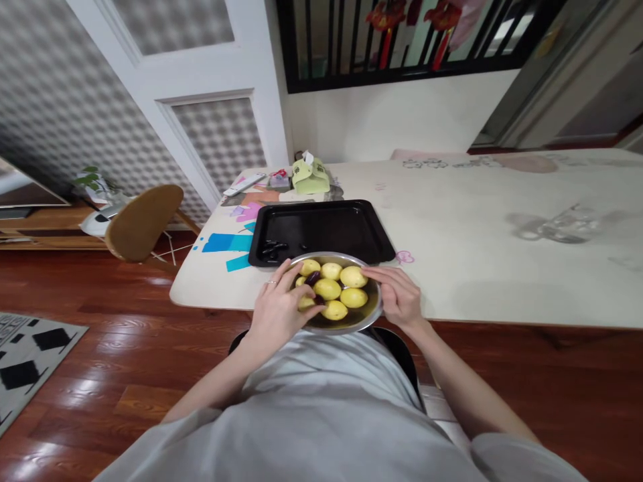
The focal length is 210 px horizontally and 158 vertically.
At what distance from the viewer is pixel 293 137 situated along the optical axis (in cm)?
121.8

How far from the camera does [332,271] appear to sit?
420 millimetres

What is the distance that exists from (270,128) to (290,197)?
0.502 meters

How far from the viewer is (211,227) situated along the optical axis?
597 mm

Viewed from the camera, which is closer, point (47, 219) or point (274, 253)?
point (274, 253)

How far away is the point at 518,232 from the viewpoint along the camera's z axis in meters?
0.585

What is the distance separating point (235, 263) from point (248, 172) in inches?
24.74

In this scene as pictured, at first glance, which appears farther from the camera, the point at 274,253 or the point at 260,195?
the point at 260,195

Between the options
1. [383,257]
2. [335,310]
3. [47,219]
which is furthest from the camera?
[47,219]

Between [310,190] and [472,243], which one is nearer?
[472,243]

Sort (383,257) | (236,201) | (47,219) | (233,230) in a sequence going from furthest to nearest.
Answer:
1. (47,219)
2. (236,201)
3. (233,230)
4. (383,257)

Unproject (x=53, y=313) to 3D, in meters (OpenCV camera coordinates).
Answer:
(-1.697, 0.615, 1.088)

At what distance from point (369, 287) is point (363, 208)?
32.1 centimetres

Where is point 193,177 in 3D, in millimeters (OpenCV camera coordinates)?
(-770, -511, 1153)

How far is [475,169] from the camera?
82.8 cm

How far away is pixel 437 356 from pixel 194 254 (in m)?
0.562

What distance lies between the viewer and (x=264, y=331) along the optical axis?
0.895 feet

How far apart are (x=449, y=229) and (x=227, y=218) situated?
2.020 feet

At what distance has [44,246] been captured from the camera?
4.487 ft

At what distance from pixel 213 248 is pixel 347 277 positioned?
1.233 feet

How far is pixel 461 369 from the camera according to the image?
13.98 inches

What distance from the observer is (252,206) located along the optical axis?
0.682 metres

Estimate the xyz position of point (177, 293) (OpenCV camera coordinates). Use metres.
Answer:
(-0.325, 0.159, 0.432)
